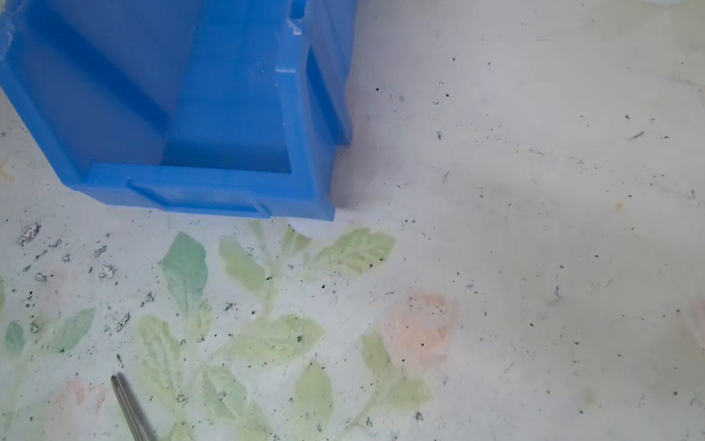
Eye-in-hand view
Question: Is the point at x=172, y=233 out past 50 centimetres from the camera? Write 1 for yes and 0 for no.
Answer: 0

Question: Check whether the point at x=435, y=278 lies at a greater depth than the point at x=172, y=133. Write 1 for yes and 0 for no.
Answer: 0

Question: Tell me which of the point at x=642, y=435 and the point at x=241, y=440 sits nearer to the lens.
Answer: the point at x=642, y=435

Question: Checking: how far is the point at x=176, y=400 from my camera right now? Round it.
Answer: 27 centimetres

Question: Tell me if the point at x=183, y=340 is beyond 61 centimetres from the camera. Write 1 for yes and 0 for no.
Answer: 0

